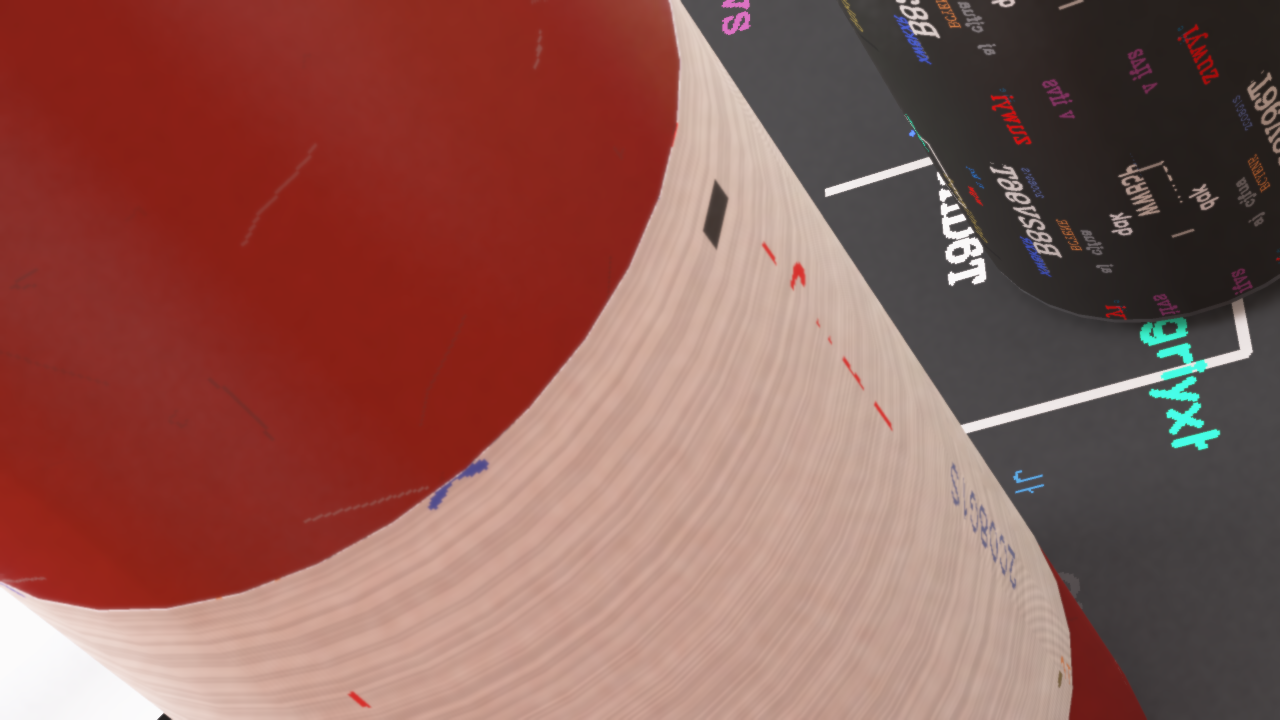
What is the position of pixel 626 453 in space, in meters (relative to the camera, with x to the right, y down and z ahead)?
(-0.001, 0.008, 0.234)

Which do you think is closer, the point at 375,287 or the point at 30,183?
the point at 30,183

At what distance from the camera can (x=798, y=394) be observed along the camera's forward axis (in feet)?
0.832

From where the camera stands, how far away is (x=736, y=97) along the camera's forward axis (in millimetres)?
257

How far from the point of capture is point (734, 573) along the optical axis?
0.824 feet

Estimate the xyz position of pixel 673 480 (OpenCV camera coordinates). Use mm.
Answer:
(3, 11, 240)

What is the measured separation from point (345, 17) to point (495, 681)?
0.074m

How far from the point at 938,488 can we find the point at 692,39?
6.5cm

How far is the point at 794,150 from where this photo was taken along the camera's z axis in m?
0.443

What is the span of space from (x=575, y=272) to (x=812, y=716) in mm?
69

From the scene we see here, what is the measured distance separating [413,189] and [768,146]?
6.5cm

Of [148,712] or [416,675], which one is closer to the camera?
[416,675]

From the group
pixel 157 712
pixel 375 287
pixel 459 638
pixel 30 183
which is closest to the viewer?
pixel 30 183

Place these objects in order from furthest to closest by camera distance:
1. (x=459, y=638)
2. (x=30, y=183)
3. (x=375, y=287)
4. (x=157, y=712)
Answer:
(x=157, y=712)
(x=459, y=638)
(x=375, y=287)
(x=30, y=183)

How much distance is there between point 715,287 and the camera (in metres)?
0.239

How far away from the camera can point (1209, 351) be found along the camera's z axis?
38.5 cm

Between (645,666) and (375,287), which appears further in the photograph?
(645,666)

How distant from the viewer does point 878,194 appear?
1.410 feet

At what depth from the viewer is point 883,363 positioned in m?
0.276

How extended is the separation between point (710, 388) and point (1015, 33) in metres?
0.114

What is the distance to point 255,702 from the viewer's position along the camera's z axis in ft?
0.801

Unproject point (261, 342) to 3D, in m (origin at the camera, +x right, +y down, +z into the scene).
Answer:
(-0.030, -0.001, 0.204)
